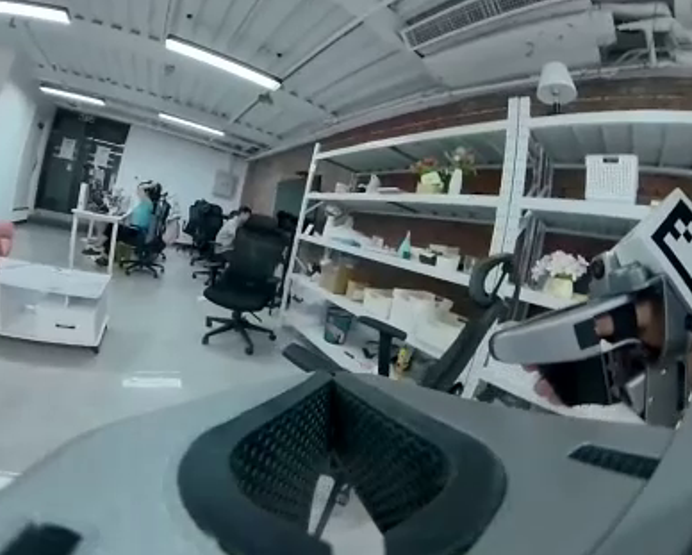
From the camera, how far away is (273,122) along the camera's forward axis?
436.2cm

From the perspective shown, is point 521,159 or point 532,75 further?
point 532,75

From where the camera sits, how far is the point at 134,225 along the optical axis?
2.942m

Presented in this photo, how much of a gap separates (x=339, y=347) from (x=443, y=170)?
1602 mm

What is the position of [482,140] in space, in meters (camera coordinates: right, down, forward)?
(0.846, -0.811, 1.419)

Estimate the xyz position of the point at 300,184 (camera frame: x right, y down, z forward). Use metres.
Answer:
(-0.585, -1.195, 3.298)

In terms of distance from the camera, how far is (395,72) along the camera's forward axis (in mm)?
2327

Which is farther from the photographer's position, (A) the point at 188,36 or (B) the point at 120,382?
(A) the point at 188,36

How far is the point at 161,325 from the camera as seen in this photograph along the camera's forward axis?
211.2 cm

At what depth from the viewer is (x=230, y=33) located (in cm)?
191.1

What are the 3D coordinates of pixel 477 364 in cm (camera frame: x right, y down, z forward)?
(65.0, 44.5, 127.5)

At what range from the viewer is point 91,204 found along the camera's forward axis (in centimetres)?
243.8

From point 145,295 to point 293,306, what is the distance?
1.744m

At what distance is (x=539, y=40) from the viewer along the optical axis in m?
1.105

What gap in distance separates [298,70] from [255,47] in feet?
1.963

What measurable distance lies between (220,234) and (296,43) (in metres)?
2.696

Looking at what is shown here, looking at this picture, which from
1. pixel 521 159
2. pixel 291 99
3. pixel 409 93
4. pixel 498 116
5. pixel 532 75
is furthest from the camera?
pixel 291 99

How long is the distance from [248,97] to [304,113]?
0.944 m

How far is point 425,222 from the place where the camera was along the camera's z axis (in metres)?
2.350

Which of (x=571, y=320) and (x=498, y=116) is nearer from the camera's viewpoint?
(x=571, y=320)

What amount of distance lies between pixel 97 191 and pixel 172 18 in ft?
7.095

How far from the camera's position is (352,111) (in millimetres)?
3441

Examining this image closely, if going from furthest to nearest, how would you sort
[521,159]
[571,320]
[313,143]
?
[313,143] → [521,159] → [571,320]
